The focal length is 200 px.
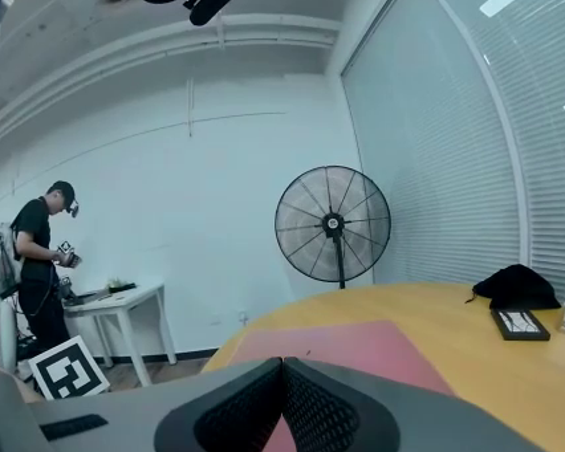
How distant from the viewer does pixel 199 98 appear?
1.66m

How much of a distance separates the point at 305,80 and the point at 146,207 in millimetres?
1860

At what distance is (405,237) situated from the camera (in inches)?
43.53

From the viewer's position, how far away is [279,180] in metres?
1.67

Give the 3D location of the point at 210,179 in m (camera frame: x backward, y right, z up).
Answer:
(-1.611, -0.589, 0.390)

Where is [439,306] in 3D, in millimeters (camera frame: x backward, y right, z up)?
(-460, 462, -221)

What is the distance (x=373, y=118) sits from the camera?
1.27m

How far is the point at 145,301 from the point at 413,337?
188.7 cm

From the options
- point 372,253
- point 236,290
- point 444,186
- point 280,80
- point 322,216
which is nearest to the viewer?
point 444,186

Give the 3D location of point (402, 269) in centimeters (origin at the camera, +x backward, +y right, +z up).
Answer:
(-113.2, 76.4, -25.9)

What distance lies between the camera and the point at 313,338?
1.393 feet

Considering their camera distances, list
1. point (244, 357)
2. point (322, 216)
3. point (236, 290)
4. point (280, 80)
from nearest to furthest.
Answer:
point (244, 357) < point (322, 216) < point (236, 290) < point (280, 80)

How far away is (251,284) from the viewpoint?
1.58 meters

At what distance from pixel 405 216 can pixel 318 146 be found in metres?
0.98

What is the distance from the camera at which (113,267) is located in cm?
145.6

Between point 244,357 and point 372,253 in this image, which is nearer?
point 244,357

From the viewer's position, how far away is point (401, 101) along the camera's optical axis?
0.99 metres

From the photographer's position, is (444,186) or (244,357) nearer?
(244,357)

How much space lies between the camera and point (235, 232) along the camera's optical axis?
159.9 cm

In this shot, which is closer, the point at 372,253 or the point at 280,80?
the point at 372,253

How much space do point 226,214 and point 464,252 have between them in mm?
1567

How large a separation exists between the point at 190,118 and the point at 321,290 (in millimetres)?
1896

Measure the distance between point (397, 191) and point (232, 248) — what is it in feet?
4.13
